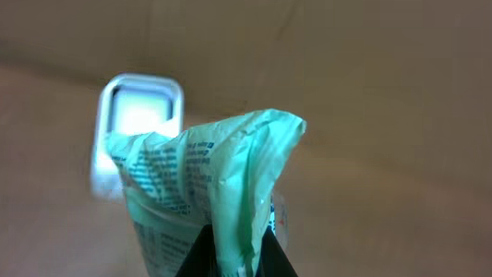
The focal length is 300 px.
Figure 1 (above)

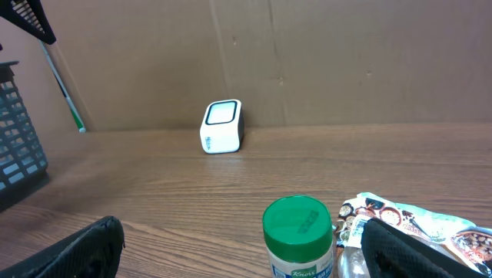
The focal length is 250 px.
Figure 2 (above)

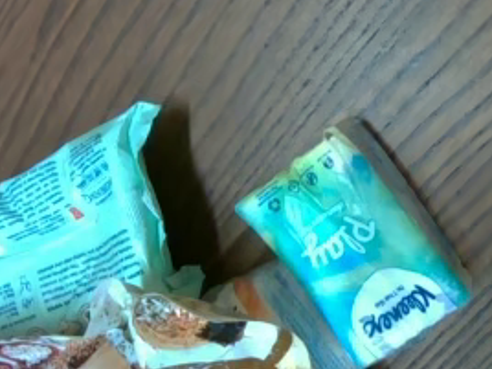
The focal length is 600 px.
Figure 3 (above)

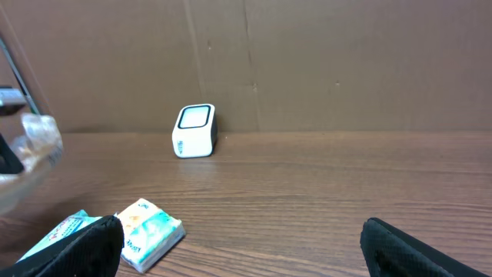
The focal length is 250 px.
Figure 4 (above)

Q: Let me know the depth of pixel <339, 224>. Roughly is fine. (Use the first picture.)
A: 44 cm
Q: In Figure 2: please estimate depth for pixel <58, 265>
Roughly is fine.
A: 6 cm
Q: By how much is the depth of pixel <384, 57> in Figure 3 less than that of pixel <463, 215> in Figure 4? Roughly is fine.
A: 11 cm
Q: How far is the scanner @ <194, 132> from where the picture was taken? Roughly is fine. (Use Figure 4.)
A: 55 cm
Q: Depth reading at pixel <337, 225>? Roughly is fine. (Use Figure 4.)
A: 34 cm
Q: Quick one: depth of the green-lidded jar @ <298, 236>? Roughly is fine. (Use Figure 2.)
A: 22 cm
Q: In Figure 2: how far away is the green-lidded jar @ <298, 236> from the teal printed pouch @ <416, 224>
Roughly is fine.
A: 13 cm
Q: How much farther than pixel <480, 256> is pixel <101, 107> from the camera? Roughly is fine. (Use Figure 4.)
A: 53 cm
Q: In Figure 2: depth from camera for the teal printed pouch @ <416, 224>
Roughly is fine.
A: 25 cm
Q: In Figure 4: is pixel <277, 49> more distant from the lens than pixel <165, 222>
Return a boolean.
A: True
